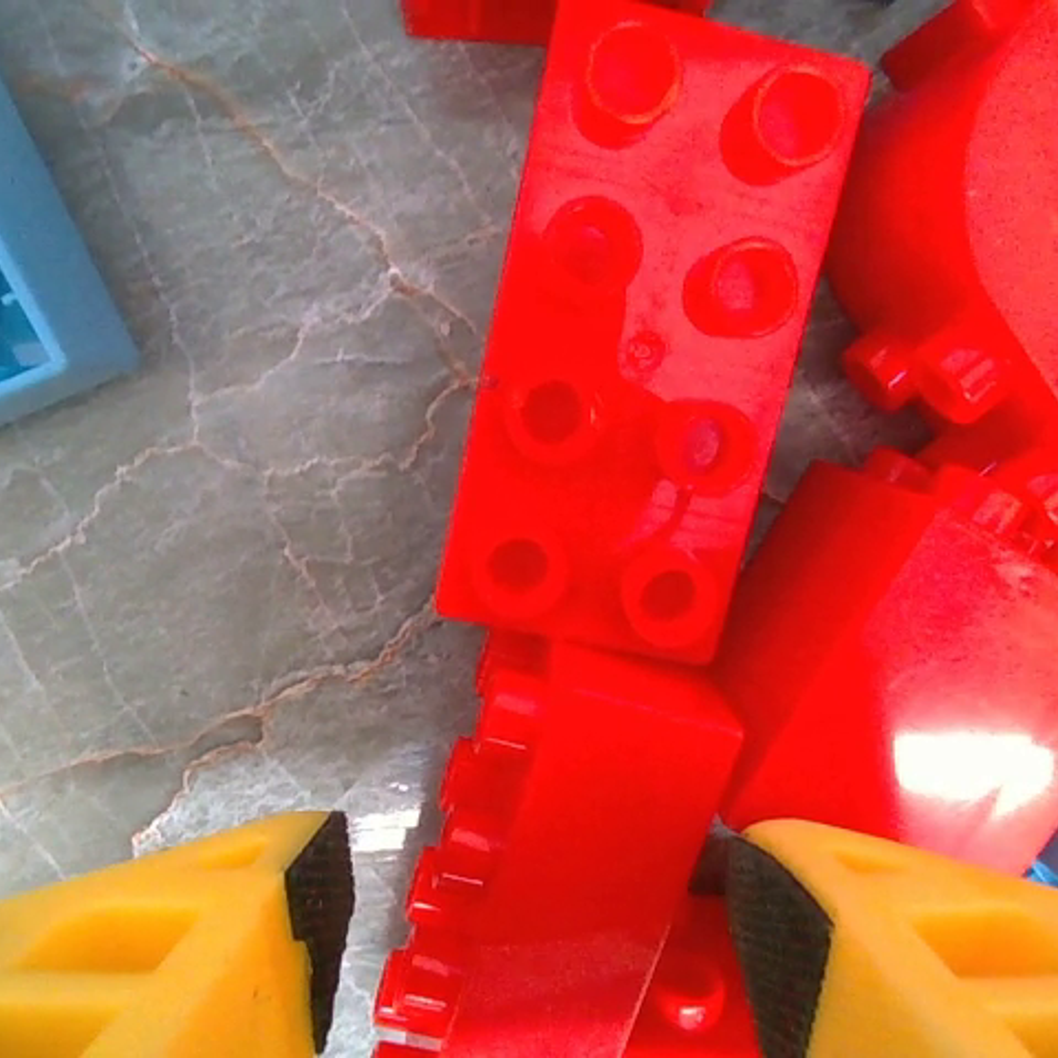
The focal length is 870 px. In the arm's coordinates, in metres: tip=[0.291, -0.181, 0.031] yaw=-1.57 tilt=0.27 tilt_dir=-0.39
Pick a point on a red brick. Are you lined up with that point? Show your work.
Red brick: at (558, 882)
Where the gripper would land: (546, 852)
Gap right in the image ≈ 0.000 m
Gap up in the image ≈ -0.001 m
Image right, in the arm's axes = (cos(yaw), sin(yaw)) = (cos(-1.57), sin(-1.57)) = (0.001, -1.000)
Image up, in the arm's axes = (-sin(yaw), cos(yaw)) = (1.000, 0.001)
Move = gap right · image right + gap up · image up = 0.000 · (0.001, -1.000) + (-0.001) · (1.000, 0.001) = (-0.001, 0.000) m
Goal = tip + move = (0.291, -0.181) + (-0.001, 0.000) = (0.290, -0.181) m
Distance to move = √((-0.001)² + 0.000²) = 0.001 m
Lined up (within 0.02 m)? 0.001 < 0.02, so yes
